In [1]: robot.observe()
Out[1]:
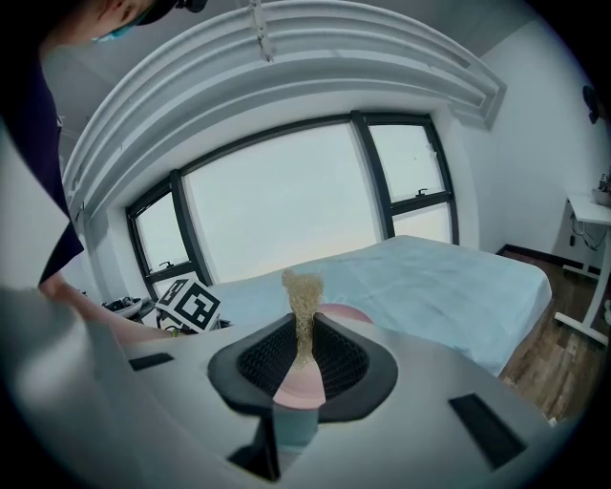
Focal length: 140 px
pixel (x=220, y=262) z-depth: 1.20m
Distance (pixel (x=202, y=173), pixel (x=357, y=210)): 1.42m
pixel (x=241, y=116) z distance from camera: 0.72m
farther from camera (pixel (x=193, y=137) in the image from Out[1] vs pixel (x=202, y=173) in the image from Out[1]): pixel (x=202, y=173) in the image from Out[1]
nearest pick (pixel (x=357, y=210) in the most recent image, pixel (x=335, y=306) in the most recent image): pixel (x=335, y=306) in the most recent image
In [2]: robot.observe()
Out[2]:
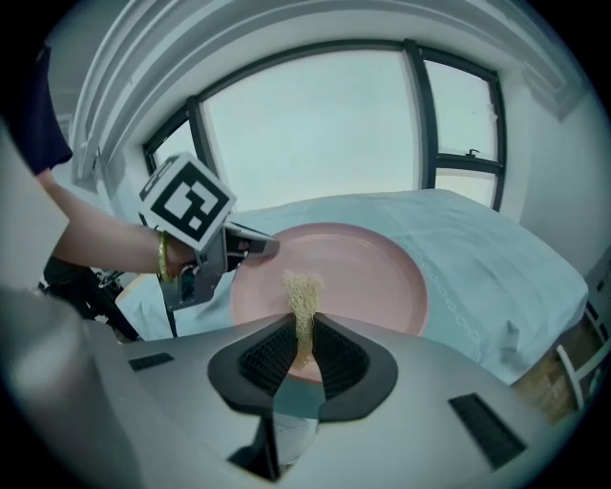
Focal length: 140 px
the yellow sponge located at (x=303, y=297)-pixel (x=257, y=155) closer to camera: the yellow sponge located at (x=303, y=297)
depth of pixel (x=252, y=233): 0.19m
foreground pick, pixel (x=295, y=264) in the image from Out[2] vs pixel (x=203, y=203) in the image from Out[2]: pixel (x=203, y=203) in the image from Out[2]
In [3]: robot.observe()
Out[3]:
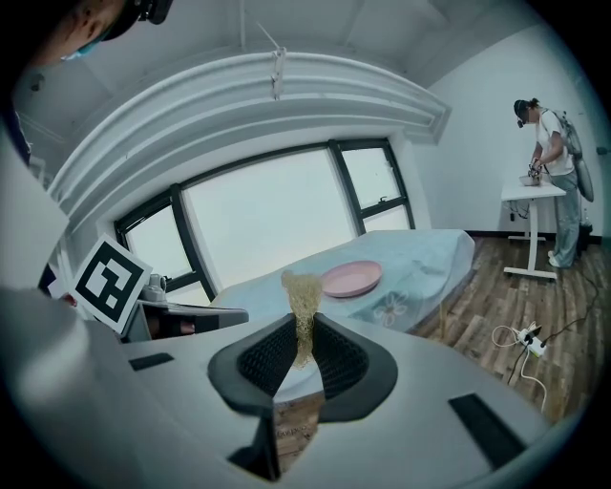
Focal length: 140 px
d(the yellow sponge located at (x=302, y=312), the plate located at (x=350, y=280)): 0.48m
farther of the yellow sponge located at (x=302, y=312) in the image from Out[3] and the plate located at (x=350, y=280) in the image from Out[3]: the plate
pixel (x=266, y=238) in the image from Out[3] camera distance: 1.39m
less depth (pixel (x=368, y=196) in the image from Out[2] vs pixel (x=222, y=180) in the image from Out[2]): pixel (x=368, y=196) in the image from Out[2]
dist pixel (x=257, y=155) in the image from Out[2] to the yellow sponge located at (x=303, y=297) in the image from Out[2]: 1.19m
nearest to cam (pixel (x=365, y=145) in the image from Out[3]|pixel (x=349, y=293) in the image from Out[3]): pixel (x=349, y=293) in the image from Out[3]
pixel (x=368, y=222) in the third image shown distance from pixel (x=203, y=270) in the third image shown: 1.85m
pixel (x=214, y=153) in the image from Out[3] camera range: 0.93m
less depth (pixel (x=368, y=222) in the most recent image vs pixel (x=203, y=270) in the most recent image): pixel (x=203, y=270) in the most recent image
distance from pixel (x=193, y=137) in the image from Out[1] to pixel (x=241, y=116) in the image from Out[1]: 0.36m
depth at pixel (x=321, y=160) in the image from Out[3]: 1.49m
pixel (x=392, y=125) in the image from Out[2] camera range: 0.74m
